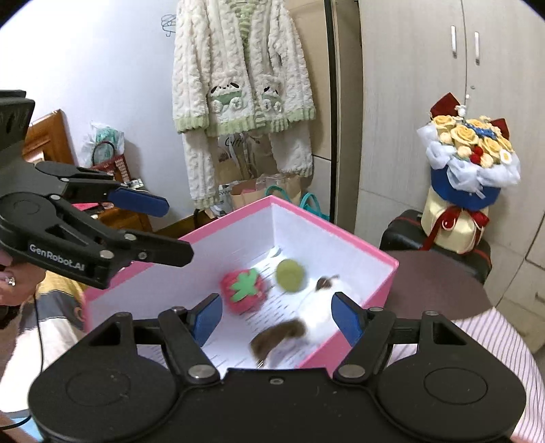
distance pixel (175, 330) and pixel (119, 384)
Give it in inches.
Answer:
About 1.2 in
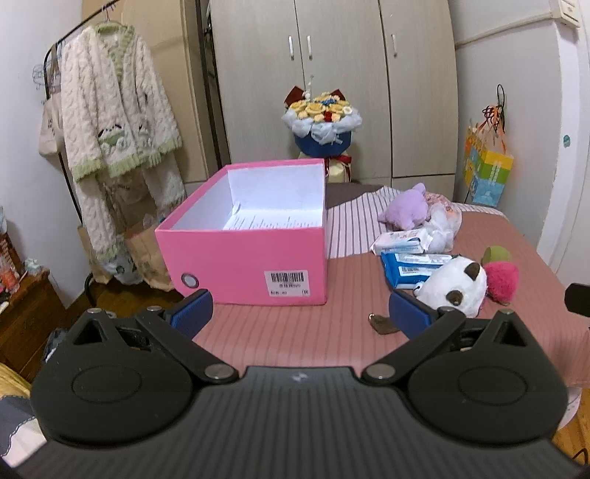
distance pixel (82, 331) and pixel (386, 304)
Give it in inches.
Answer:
About 12.5 in
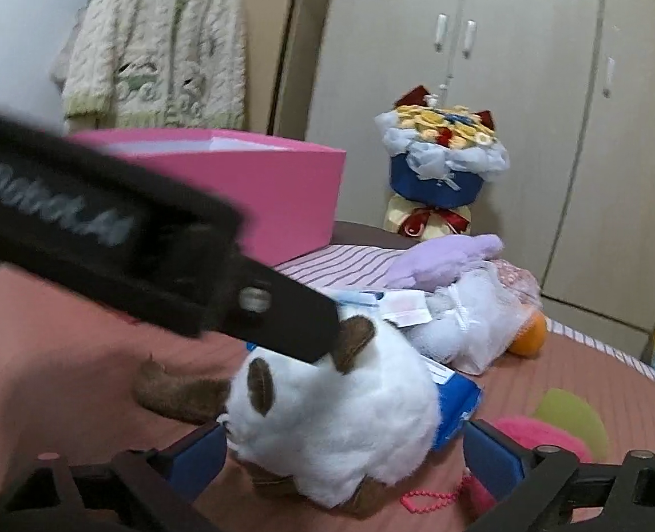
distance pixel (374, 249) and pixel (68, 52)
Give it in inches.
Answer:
About 58.5 in
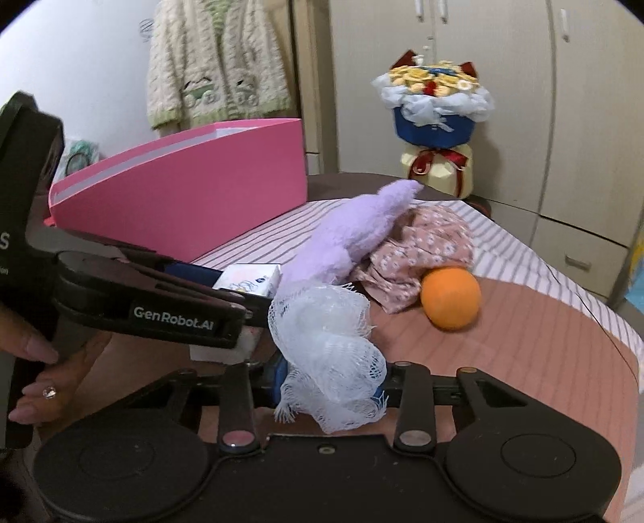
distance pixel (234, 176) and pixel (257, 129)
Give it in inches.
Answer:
About 2.2 in
